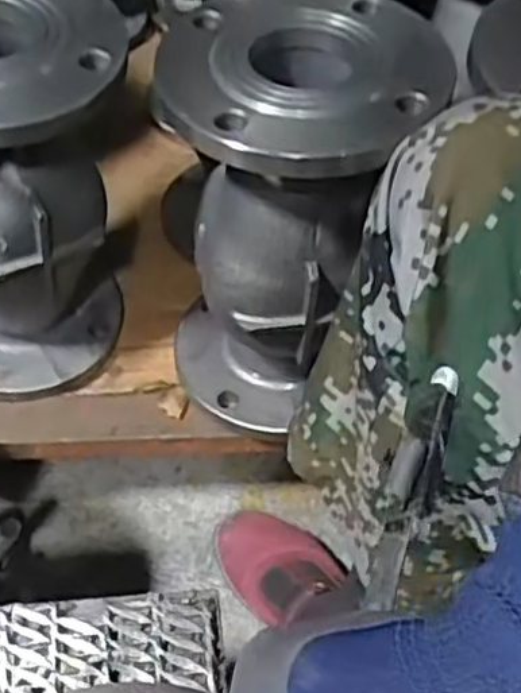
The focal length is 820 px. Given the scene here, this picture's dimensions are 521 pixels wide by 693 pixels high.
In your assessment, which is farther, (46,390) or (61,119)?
(46,390)

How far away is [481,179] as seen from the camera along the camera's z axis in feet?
1.300

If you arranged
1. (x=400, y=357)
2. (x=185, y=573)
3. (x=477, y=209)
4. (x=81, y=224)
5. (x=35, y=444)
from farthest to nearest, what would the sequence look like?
(x=185, y=573) → (x=35, y=444) → (x=81, y=224) → (x=400, y=357) → (x=477, y=209)

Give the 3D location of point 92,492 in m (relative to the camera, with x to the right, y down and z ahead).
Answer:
(-0.163, 0.142, 0.781)

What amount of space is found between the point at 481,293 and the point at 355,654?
0.783 feet

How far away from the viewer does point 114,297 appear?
748 mm

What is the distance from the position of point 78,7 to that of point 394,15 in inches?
7.61

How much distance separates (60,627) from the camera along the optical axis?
48.2 cm

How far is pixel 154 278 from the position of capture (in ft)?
2.544

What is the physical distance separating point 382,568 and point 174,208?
0.644m

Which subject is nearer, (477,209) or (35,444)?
(477,209)

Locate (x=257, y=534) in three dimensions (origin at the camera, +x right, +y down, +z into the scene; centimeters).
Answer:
(-0.3, 16.5, 70.7)

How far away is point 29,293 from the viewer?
1.948ft

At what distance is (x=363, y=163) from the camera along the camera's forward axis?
0.462 metres

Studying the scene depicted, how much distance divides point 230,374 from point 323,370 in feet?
0.424

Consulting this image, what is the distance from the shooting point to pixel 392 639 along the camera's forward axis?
7.48 inches

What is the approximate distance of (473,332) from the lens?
1.303 ft

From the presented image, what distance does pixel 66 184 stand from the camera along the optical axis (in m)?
0.560

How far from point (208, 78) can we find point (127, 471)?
424 millimetres

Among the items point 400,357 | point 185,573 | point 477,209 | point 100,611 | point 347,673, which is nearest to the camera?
point 347,673

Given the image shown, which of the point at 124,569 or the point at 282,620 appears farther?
the point at 124,569

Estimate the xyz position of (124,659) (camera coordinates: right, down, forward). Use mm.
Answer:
(-81, 189, 476)

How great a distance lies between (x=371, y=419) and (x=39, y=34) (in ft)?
1.019
